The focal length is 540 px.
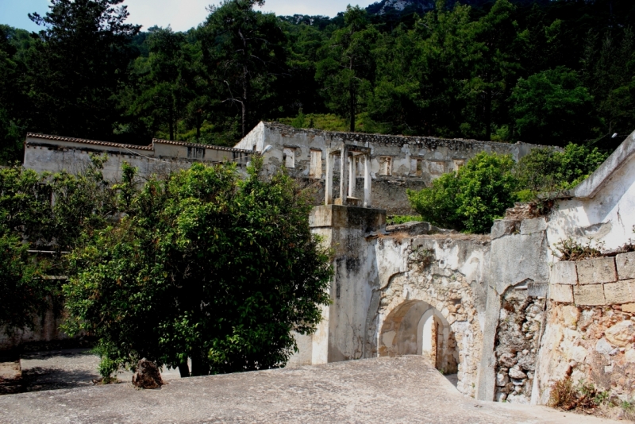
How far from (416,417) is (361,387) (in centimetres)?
86

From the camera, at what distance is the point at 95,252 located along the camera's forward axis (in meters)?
9.35

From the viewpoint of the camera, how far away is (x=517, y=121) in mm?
36812

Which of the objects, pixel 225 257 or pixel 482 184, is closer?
pixel 225 257

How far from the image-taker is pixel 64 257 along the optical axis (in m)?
15.3

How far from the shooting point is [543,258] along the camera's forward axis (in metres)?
7.34

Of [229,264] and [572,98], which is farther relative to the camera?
[572,98]

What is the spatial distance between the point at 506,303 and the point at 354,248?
435 cm

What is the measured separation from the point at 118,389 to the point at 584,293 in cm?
470

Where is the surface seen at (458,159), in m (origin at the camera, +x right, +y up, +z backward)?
(8.30, 3.06, -31.84)

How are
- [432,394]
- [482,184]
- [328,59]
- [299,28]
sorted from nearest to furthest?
[432,394] → [482,184] → [328,59] → [299,28]

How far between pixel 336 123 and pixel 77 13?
19.1 metres

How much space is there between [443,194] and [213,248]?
51.1 feet

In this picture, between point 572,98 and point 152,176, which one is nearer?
point 152,176

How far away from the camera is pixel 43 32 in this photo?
3225 centimetres

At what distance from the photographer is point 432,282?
10234 mm

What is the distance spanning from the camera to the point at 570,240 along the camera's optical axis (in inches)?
252

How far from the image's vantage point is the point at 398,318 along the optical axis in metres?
11.6

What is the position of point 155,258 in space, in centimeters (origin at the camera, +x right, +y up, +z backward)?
(-267, -77, -893)

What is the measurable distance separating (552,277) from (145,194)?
6768mm

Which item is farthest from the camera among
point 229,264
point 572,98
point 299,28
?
point 299,28

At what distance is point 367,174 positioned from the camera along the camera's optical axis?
12.6 metres

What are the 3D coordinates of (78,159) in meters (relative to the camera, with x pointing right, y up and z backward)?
(-10.39, 2.26, -23.53)
